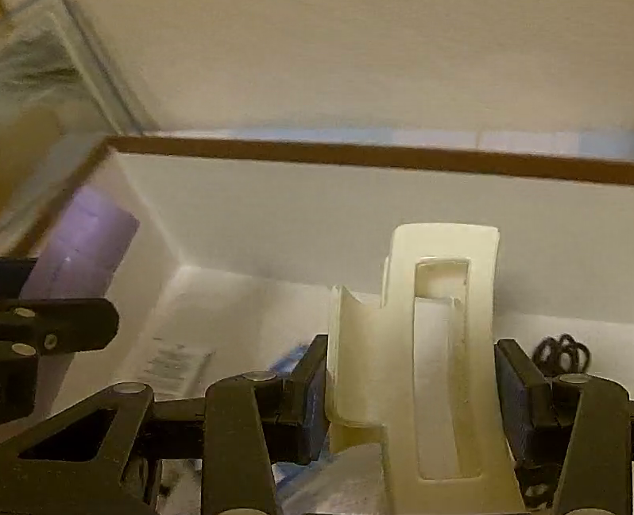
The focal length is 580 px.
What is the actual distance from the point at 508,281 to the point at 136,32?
0.379 metres

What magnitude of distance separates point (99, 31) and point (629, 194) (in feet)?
1.516

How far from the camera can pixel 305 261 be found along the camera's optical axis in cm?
35.6

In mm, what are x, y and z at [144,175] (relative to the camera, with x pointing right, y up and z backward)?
(-107, 48, -353)

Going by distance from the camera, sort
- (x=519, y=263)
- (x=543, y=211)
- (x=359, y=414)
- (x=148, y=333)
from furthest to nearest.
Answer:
(x=148, y=333) > (x=519, y=263) > (x=543, y=211) > (x=359, y=414)

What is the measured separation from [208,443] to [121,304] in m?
0.317

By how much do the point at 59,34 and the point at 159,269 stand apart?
238 mm

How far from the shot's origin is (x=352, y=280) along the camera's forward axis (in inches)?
13.96

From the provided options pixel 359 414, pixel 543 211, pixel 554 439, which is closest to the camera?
pixel 554 439

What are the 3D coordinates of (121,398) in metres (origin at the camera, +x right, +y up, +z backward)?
(-0.033, -0.023, -0.092)

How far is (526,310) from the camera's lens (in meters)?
0.314

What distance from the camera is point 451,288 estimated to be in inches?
5.74

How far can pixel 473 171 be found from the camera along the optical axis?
0.821 ft

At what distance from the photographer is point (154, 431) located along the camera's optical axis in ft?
0.294

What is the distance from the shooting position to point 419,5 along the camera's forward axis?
0.379 metres

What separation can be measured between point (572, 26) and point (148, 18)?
1.116 feet

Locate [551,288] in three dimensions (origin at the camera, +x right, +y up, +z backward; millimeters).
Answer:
(121, -17, -291)

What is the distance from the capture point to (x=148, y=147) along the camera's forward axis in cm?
33.3

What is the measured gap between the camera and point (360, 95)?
456 mm

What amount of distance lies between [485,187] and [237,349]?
18.6cm

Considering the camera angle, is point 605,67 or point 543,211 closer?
point 543,211

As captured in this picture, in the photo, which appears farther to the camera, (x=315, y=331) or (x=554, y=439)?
(x=315, y=331)

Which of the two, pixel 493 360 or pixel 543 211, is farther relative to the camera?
pixel 543 211
